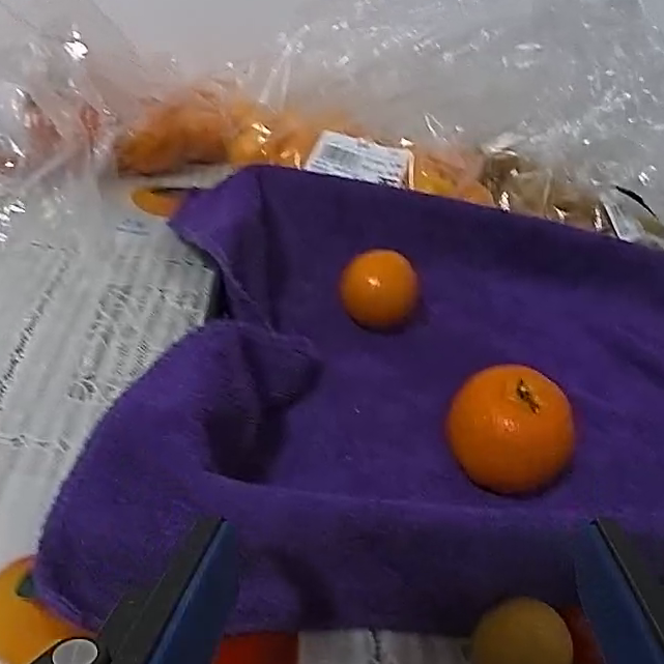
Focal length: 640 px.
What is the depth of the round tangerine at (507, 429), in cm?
20.8
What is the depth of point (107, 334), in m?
0.224
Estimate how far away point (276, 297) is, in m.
0.257
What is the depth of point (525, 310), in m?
0.318
